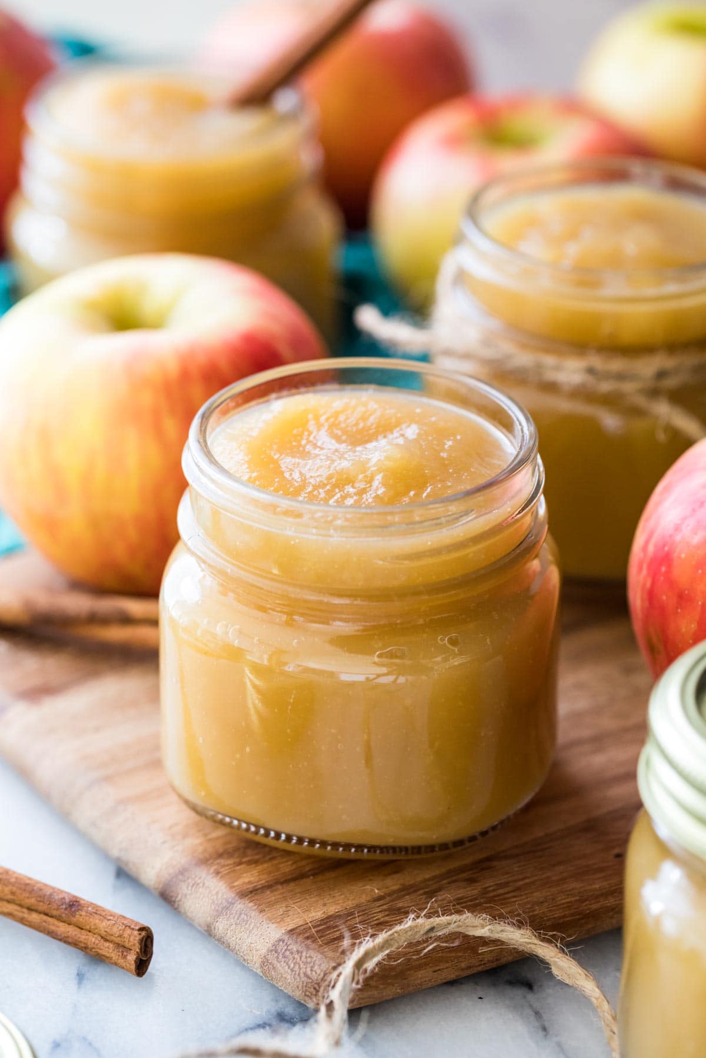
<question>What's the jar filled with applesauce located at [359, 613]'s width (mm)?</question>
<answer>71 mm wide.</answer>
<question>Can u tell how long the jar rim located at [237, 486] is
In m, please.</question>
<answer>Somewhere around 0.065 m.</answer>
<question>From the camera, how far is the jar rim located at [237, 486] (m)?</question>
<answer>Its depth is about 0.356 m.</answer>
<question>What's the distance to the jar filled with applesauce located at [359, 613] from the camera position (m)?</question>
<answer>The depth is 0.351 m.</answer>
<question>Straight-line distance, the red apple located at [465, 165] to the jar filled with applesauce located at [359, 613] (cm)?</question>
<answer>Somewhere around 24.3 cm.</answer>
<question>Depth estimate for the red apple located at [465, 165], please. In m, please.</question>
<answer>The camera is 0.560 m from the red apple located at [465, 165].</answer>
